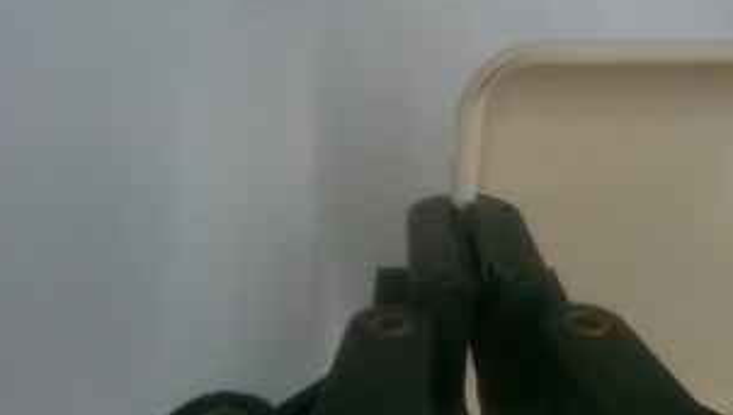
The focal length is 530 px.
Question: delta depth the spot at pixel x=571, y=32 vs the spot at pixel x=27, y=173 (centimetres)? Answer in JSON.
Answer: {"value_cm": 4.1}

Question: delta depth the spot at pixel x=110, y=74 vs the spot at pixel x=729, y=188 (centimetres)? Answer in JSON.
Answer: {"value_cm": 4.8}

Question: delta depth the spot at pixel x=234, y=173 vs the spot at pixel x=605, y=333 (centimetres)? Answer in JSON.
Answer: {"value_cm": 8.8}

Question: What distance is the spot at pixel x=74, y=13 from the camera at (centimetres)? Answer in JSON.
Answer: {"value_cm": 15.6}

